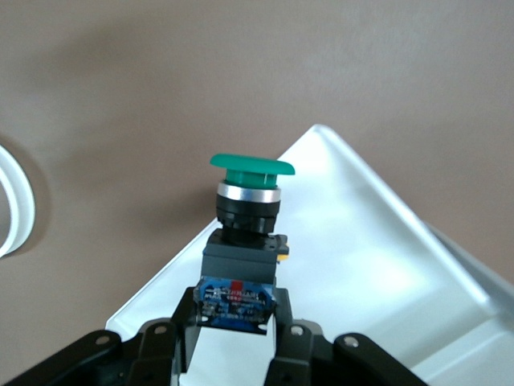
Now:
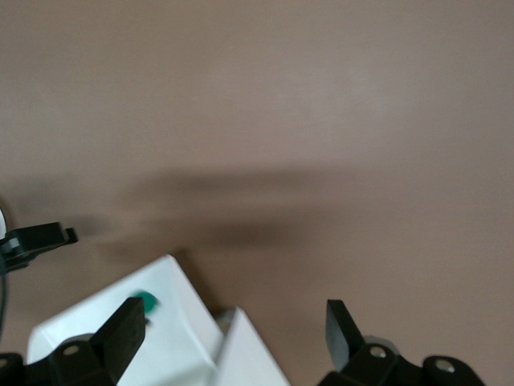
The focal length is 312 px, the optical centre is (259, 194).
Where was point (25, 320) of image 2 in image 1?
[88, 318]
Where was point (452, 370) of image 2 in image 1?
on the gripper
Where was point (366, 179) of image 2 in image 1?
out of view
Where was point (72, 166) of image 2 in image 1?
[104, 58]
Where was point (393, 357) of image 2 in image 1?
on the gripper
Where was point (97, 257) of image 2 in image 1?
[170, 197]
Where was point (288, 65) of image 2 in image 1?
out of view
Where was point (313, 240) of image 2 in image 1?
out of view
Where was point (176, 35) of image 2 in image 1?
out of view
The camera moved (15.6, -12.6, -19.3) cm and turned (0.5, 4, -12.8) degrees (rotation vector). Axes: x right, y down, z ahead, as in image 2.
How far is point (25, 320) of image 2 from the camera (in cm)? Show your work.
Match in image 1: (88, 318)
Lens distortion: small
Without the rotation = (88, 318) rotated by (-0.5, -4, 12.8) degrees = (33, 281)
Shift in y = 281 - 320 = -39 px
Pixels from centre = 281 - 194 = 87 px
Depth = (focal length * move down - pixels from centre * move ahead) / shift = (312 * (-12.6) - 87 * (-19.3)) / (-39) = (-3931.2 - (-1679.1)) / (-39) = -2252.1 / (-39) = 57.7 cm
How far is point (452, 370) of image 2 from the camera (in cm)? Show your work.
Match in image 1: it moves with the camera, so can't triangulate
Depth: about 9.3 cm
